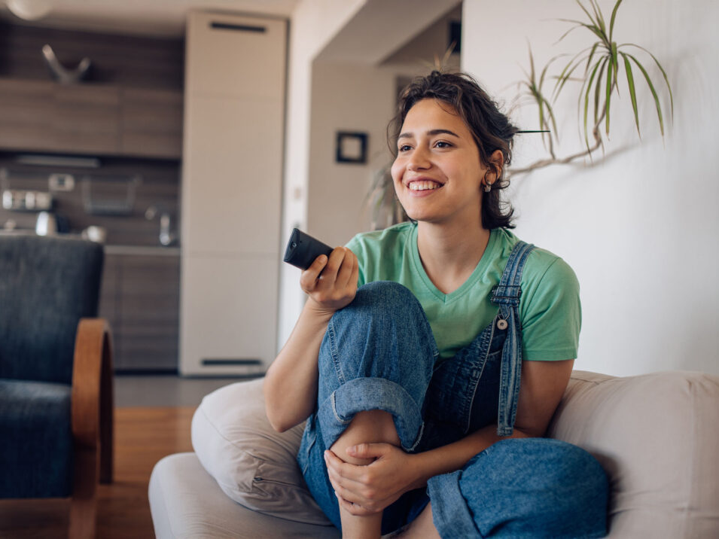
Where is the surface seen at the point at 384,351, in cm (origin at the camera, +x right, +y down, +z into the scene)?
(4, 14, 116)

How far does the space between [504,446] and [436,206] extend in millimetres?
482

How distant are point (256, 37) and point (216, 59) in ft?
1.11

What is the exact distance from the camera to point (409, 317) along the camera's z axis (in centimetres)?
120

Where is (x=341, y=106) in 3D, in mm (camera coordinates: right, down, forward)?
(-119, -1073, 4585)

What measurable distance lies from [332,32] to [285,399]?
312 cm

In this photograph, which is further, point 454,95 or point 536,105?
point 536,105

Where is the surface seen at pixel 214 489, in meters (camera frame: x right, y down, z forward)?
(-0.33, 0.51, 1.60)

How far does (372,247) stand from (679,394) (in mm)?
691

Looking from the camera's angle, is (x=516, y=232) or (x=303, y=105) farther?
(x=303, y=105)

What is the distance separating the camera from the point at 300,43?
4802mm

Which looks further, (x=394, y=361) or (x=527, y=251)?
(x=527, y=251)

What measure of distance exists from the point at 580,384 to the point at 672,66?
0.83 m

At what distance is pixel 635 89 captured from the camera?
177cm

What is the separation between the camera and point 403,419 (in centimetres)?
116

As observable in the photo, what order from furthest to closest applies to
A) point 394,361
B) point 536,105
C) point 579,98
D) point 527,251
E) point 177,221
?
point 177,221, point 536,105, point 579,98, point 527,251, point 394,361

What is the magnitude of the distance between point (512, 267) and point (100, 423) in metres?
1.83

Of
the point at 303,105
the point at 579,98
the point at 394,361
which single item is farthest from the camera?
the point at 303,105

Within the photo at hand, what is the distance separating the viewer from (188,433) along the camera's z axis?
338 cm

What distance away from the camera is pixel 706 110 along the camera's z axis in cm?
156

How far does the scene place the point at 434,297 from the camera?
4.67 ft

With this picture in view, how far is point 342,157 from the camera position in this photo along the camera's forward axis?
4.60 meters

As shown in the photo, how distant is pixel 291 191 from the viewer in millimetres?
4937
